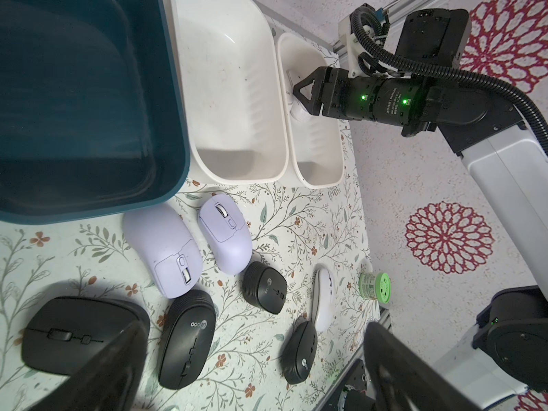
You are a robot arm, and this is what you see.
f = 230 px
the white mouse seen at 156,233 depth along approach from the fingertips ... 14.1 centimetres.
fingertip-to-black mouse seen at 298,356 displacement ... 6.6 centimetres right, 28.9 centimetres down and 16.6 centimetres forward.
gap fingertips the black mice seen at 188,328 ... 19.7 centimetres.
the white mouse seen at 156,233 left or right of hand ... Left.
